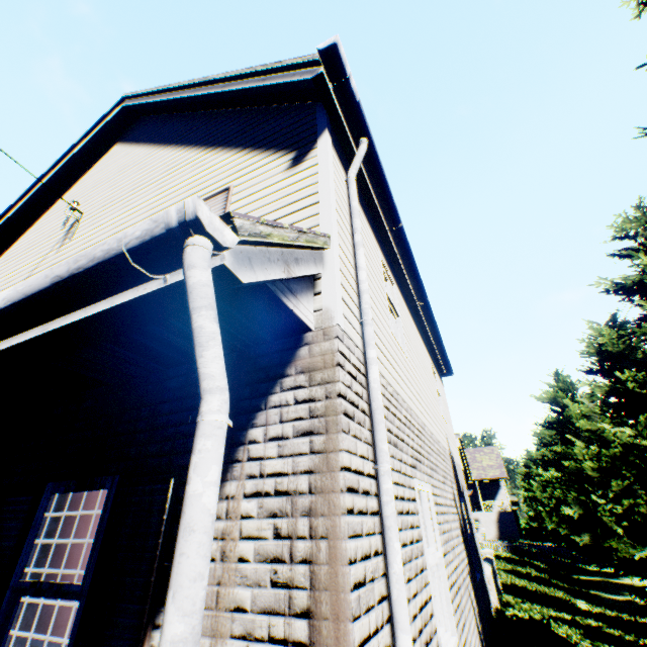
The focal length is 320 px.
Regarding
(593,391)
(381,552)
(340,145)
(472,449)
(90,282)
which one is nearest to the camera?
(90,282)

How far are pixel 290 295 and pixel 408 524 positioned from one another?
243 centimetres

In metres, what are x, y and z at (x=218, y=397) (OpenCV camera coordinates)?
(-0.40, 0.28, 1.23)

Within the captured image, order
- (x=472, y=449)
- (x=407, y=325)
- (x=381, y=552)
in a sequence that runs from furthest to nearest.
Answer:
(x=472, y=449) → (x=407, y=325) → (x=381, y=552)

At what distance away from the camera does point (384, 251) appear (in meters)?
6.23

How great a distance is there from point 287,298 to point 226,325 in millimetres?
558

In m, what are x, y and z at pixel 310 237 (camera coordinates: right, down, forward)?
(-0.10, -0.67, 2.52)

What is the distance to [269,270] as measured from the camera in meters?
1.95

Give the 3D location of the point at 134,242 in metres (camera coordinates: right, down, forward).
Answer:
(-0.85, -0.37, 1.46)

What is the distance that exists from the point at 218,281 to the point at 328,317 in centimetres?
112

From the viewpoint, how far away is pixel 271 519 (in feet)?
6.75

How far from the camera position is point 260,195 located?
3.95 metres

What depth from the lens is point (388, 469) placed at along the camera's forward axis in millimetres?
2428

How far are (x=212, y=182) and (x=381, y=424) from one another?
4.10 m

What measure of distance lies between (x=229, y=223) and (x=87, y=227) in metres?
6.22

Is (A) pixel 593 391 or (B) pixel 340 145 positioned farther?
(A) pixel 593 391

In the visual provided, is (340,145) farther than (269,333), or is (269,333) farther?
(340,145)

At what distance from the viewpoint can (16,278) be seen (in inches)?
259

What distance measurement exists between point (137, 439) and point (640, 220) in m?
12.8

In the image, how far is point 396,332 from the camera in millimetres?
5680

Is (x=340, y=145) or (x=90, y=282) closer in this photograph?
(x=90, y=282)

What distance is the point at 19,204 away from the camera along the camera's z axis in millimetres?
7758

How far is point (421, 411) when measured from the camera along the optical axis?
17.9 feet
